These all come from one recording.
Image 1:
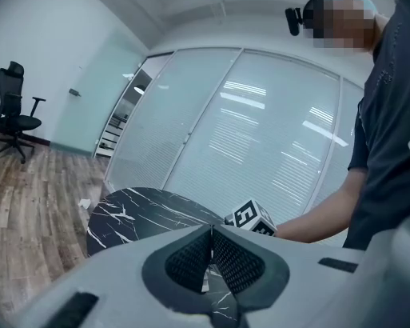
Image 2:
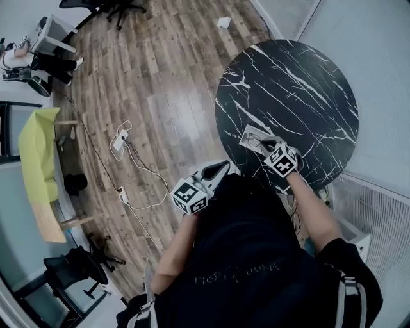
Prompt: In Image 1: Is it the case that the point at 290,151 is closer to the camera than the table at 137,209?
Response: no

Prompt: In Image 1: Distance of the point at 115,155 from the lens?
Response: 60.2 inches

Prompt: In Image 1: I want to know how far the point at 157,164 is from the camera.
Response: 46.1 inches

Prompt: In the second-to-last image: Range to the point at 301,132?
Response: 29.2 inches

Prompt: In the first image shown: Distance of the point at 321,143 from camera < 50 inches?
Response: yes

